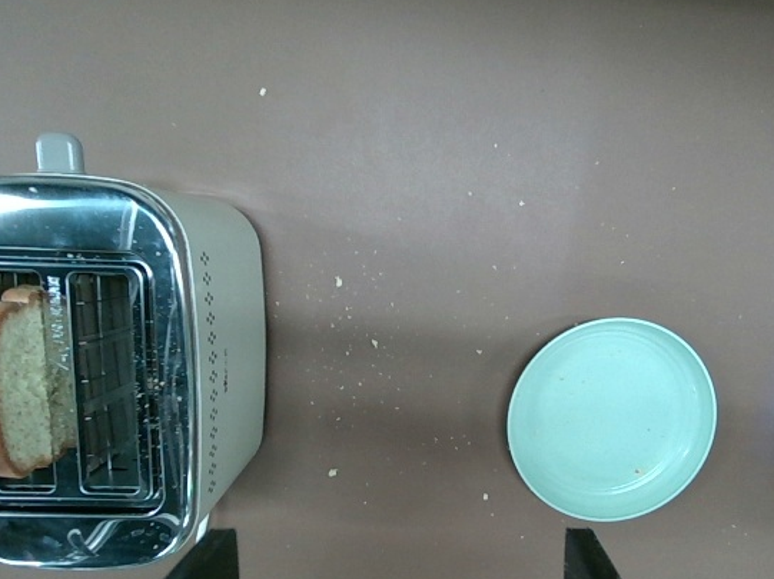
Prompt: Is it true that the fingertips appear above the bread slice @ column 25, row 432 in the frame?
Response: No.

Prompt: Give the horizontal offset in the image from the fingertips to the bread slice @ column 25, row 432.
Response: It comes to 223 mm left.

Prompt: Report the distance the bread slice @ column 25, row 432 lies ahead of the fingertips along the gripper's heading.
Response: Close to 145 mm.

